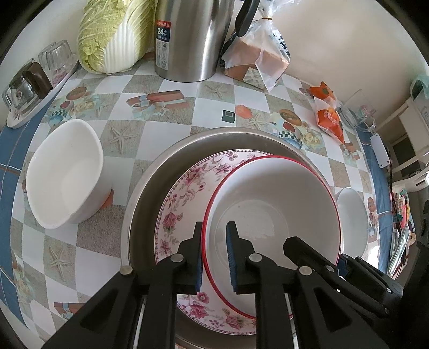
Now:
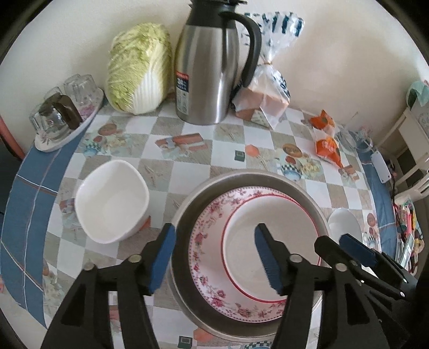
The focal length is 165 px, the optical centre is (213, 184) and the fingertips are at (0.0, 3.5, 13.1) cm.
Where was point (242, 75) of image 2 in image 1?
[236, 27]
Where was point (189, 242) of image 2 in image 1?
[155, 227]
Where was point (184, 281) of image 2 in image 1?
[151, 282]
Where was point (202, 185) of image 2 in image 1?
[176, 147]
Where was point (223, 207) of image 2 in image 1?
[205, 176]
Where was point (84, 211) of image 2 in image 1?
[35, 188]
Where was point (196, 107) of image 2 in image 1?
[178, 61]
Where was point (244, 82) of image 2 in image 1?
[237, 32]
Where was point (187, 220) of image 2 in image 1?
[154, 195]
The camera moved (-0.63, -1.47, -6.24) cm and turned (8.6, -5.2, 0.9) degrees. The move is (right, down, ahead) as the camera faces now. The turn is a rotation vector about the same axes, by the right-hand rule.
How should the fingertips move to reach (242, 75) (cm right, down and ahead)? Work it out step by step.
Same point in image 1: (236, 27)
Lens distortion: too large to triangulate
Depth by eye ≈ 22.6 cm
Right of the camera ≈ 4.8 cm
Down from the camera ≈ -17.9 cm
Offset = (right, down, depth) − fingertips = (4.8, -17.9, 22.6) − (0.0, 3.5, 13.1) = (4.8, -21.4, 9.5) cm
If I closed now, would that point be between the fingertips? no
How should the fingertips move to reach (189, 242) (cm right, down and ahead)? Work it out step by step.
Same point in image 1: (155, 227)
Lens distortion: too large to triangulate
Depth by eye ≈ 18.1 cm
Right of the camera ≈ -2.8 cm
Down from the camera ≈ 6.7 cm
Offset = (right, down, depth) − fingertips = (-2.8, 6.7, 18.1) − (0.0, 3.5, 13.1) = (-2.8, 3.2, 5.0) cm
If I closed now, would that point be between the fingertips? no
